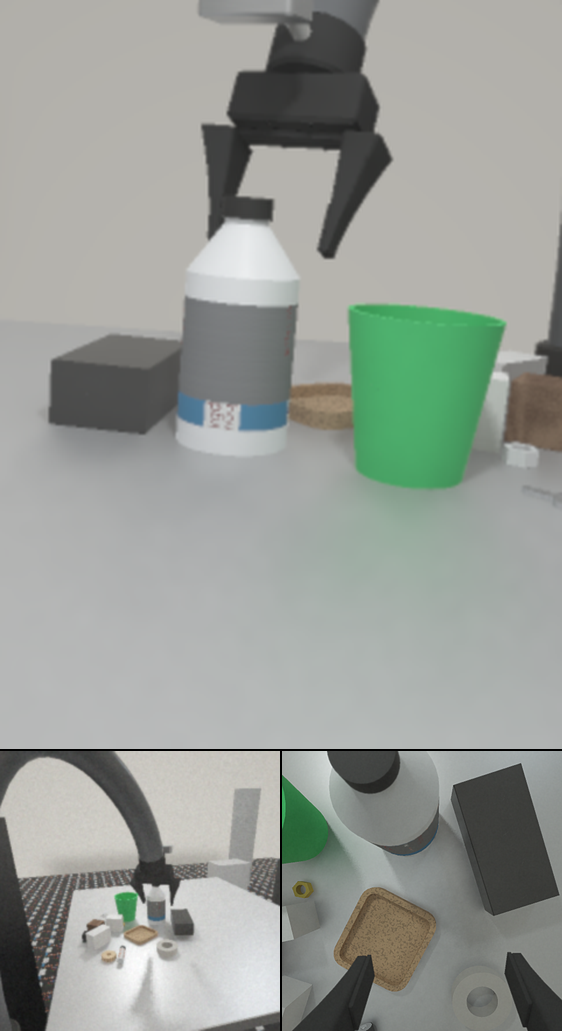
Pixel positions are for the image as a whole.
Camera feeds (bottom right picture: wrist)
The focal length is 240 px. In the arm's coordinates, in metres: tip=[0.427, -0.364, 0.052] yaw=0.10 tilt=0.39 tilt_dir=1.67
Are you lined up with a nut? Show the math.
Nut: pixel (298, 891)
Going straight down, the gripper lands at: (438, 926)
Gap right in the image ≈ -0.146 m
Gap up in the image ≈ 0.041 m
Image right, in the arm's axes = (cos(yaw), sin(yaw)) = (cos(0.10), sin(0.10)) = (0.995, 0.100)
Image up, in the arm's axes = (-sin(yaw), cos(yaw)) = (-0.100, 0.995)
Move = gap right * image right + gap up * image up = -0.146 * (0.995, 0.100) + 0.041 * (-0.100, 0.995) = (-0.149, 0.026) m
Goal = tip + move = (0.427, -0.364) + (-0.149, 0.026) = (0.278, -0.338) m
Distance to move = sqrt((-0.149)^2 + 0.026^2) = 0.151 m
Lined up (within 0.02 m)? 0.151 >= 0.02, so no
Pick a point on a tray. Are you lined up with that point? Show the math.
Tray: pixel (386, 937)
Going straight down, the gripper lands at: (438, 926)
Gap right in the image ≈ -0.055 m
Gap up in the image ≈ -0.011 m
Image right, in the arm's axes = (cos(yaw), sin(yaw)) = (cos(0.10), sin(0.10)) = (0.995, 0.100)
Image up, in the arm's axes = (-sin(yaw), cos(yaw)) = (-0.100, 0.995)
Move = gap right * image right + gap up * image up = -0.055 * (0.995, 0.100) + (-0.011) * (-0.100, 0.995) = (-0.054, -0.016) m
Goal = tip + move = (0.427, -0.364) + (-0.054, -0.016) = (0.373, -0.380) m
Distance to move = sqrt((-0.054)^2 + (-0.016)^2) = 0.056 m
Lined up (within 0.02 m)? 0.056 >= 0.02, so no
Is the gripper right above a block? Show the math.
Block: pixel (503, 840)
Going straight down, the gripper lands at: (438, 926)
Gap right in the image ≈ 0.060 m
Gap up in the image ≈ 0.084 m
Image right, in the arm's axes = (cos(yaw), sin(yaw)) = (cos(0.10), sin(0.10)) = (0.995, 0.100)
Image up, in the arm's axes = (-sin(yaw), cos(yaw)) = (-0.100, 0.995)
Move = gap right * image right + gap up * image up = 0.060 * (0.995, 0.100) + 0.084 * (-0.100, 0.995) = (0.051, 0.090) m
Goal = tip + move = (0.427, -0.364) + (0.051, 0.090) = (0.478, -0.274) m
Distance to move = sqrt(0.051^2 + 0.090^2) = 0.103 m
Lined up (within 0.02 m)? 0.103 >= 0.02, so no
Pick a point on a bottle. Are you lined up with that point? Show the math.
Bottle: pixel (387, 797)
Going straight down, the gripper lands at: (438, 926)
Gap right in the image ≈ -0.026 m
Gap up in the image ≈ 0.094 m
Image right, in the arm's axes = (cos(yaw), sin(yaw)) = (cos(0.10), sin(0.10)) = (0.995, 0.100)
Image up, in the arm's axes = (-sin(yaw), cos(yaw)) = (-0.100, 0.995)
Move = gap right * image right + gap up * image up = -0.026 * (0.995, 0.100) + 0.094 * (-0.100, 0.995) = (-0.035, 0.091) m
Goal = tip + move = (0.427, -0.364) + (-0.035, 0.091) = (0.392, -0.273) m
Distance to move = sqrt((-0.035)^2 + 0.091^2) = 0.097 m
Lined up (within 0.02 m)? 0.097 >= 0.02, so no
